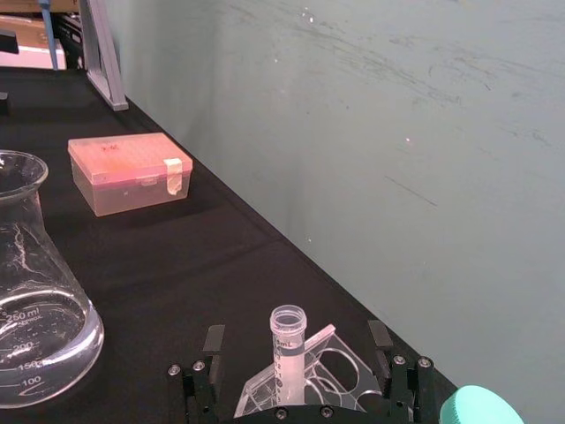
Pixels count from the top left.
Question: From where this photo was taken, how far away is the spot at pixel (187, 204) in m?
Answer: I'd say 0.438 meters.

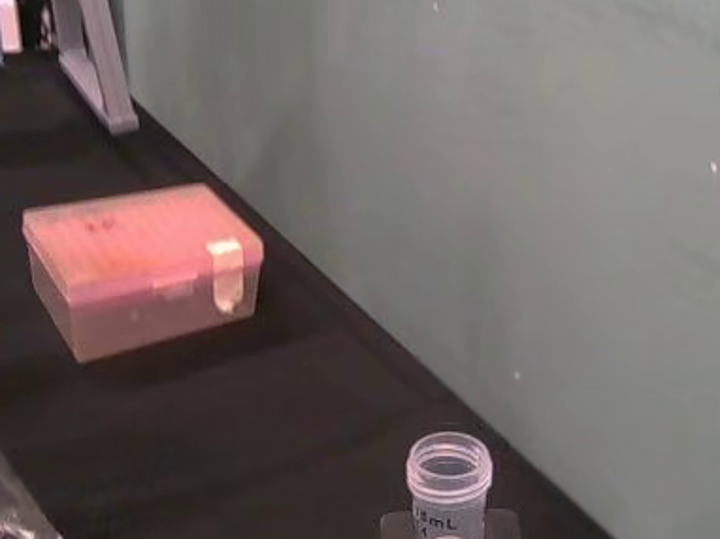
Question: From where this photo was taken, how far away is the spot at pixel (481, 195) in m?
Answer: I'd say 0.882 meters.

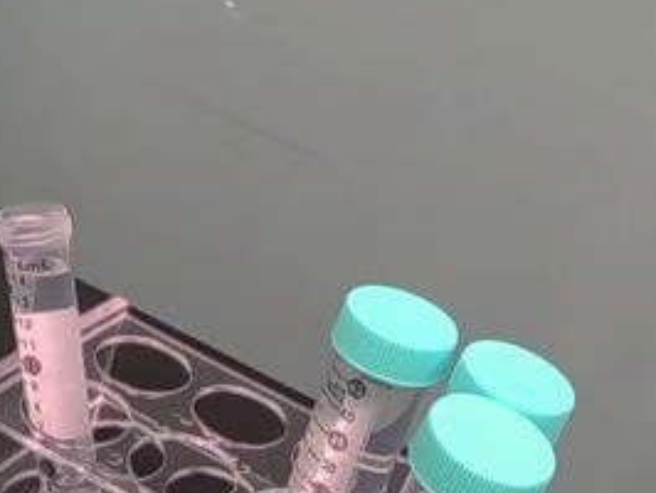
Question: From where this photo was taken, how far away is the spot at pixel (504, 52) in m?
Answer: I'd say 0.716 meters.

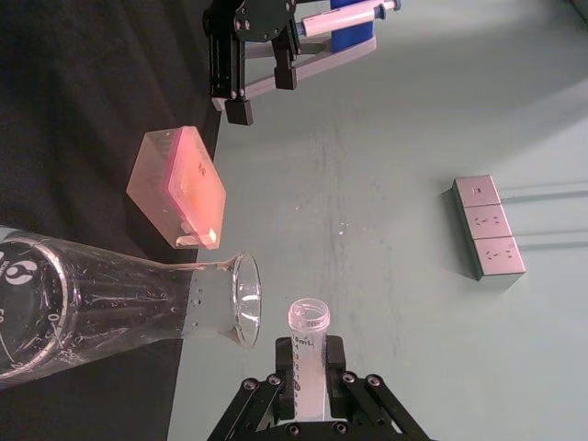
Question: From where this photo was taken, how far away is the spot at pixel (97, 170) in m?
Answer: I'd say 0.298 meters.

